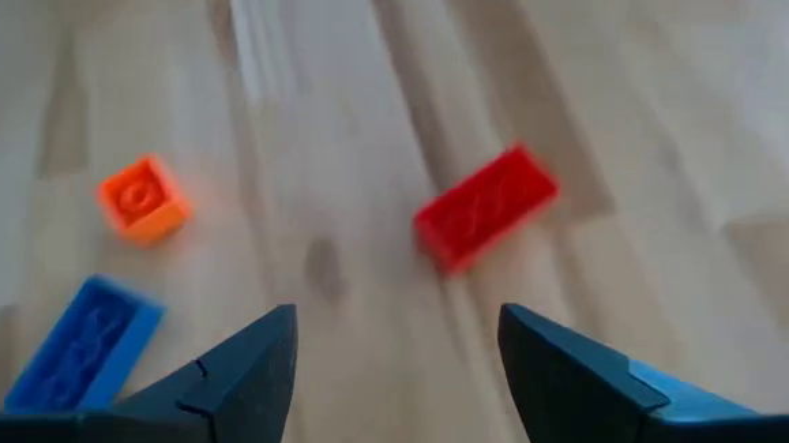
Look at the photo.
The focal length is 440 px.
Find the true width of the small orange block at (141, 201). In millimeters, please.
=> approximately 35mm
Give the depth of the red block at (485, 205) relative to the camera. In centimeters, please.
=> approximately 20.5cm
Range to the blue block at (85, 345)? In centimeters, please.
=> approximately 19.1cm
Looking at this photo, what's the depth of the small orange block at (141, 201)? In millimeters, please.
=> approximately 218mm
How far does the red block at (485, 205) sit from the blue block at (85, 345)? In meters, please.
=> approximately 0.190m
